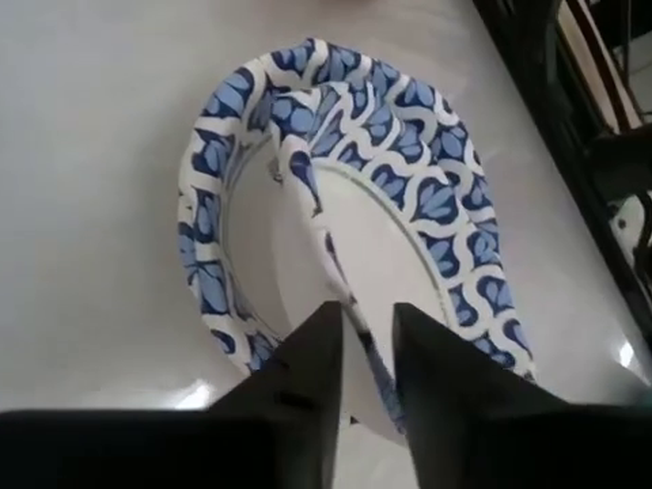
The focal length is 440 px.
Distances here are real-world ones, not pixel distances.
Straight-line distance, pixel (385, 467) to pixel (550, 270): 22.4 centimeters.
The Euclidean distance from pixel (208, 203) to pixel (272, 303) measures 6.4 centimeters.
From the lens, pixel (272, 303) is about 21.5 centimeters away.
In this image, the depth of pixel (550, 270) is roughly 37.9 centimeters.
